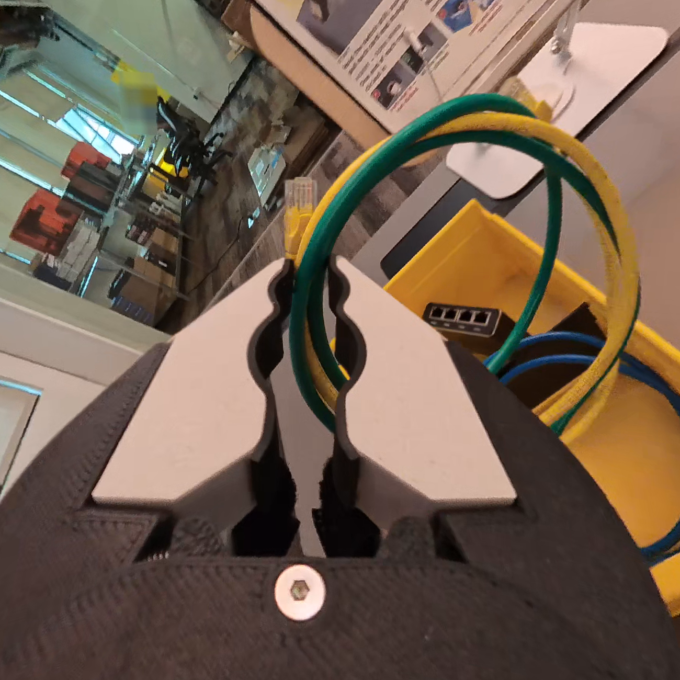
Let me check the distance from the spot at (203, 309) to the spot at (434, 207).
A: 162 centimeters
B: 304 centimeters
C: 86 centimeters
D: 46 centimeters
B: 304 centimeters
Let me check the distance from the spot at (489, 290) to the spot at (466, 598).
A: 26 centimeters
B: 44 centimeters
B: 44 centimeters
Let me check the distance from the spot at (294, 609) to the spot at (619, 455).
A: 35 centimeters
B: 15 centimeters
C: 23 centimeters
A: 35 centimeters
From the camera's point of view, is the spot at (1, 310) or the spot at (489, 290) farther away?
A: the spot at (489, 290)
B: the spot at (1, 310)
B: the spot at (1, 310)
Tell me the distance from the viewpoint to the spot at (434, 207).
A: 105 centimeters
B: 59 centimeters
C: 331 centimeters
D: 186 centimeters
B: 59 centimeters
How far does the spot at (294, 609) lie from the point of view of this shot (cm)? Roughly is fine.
5 centimeters
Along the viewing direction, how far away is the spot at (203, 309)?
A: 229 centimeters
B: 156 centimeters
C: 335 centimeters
C: 335 centimeters
